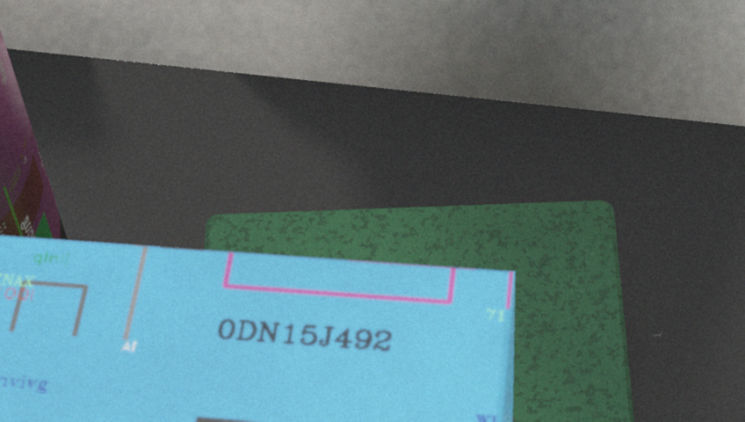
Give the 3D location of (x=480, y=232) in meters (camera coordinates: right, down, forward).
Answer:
(0.024, 0.005, 0.433)

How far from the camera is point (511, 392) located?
30.6 centimetres

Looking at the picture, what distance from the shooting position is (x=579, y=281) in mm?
424

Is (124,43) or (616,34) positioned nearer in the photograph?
(616,34)

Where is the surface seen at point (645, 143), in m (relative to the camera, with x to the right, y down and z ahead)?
(0.070, -0.017, 0.494)

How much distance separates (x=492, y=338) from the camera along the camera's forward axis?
0.276 metres

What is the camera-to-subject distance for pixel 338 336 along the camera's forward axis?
277 mm

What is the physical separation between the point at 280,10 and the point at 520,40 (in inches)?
2.41

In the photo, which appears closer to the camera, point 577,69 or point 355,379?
point 355,379

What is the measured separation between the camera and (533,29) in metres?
0.479

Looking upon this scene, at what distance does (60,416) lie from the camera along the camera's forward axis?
272 millimetres

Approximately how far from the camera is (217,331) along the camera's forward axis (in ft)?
0.915

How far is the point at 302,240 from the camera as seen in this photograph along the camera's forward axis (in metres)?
0.434

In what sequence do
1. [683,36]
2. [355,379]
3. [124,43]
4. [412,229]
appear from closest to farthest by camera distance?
[355,379] < [412,229] < [683,36] < [124,43]

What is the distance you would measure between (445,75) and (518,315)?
9.9 cm

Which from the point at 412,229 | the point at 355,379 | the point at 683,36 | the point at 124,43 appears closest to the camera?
the point at 355,379

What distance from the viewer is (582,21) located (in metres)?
0.473

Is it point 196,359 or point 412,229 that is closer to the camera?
point 196,359

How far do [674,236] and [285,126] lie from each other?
4.11 inches

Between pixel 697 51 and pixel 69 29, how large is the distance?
0.538ft

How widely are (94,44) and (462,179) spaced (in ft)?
0.349

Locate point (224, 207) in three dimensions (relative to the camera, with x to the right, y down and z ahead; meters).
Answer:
(-0.037, -0.001, 0.489)

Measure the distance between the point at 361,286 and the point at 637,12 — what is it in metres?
0.205
